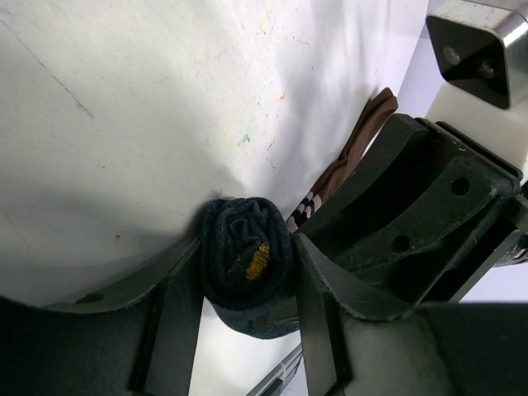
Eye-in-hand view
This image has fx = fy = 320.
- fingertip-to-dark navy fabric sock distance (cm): 2
